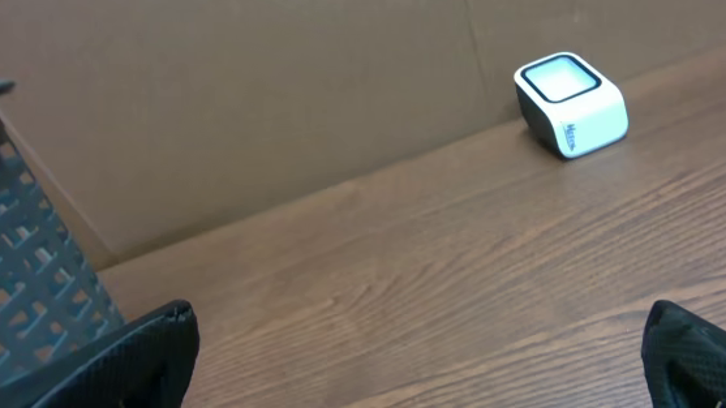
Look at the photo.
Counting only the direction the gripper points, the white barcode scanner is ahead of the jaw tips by 40 cm.
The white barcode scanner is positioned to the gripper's right.
